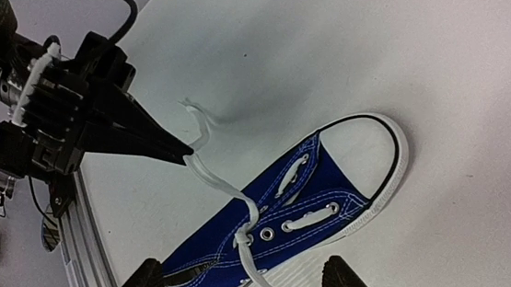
Prompt: tcp to the blue shoe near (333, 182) along the approach axis, how far
Report lengths in cm.
Response: 11.2 centimeters.

Prompt: With respect to the gripper, is the blue shoe located on the left or on the right?
Response: Right.

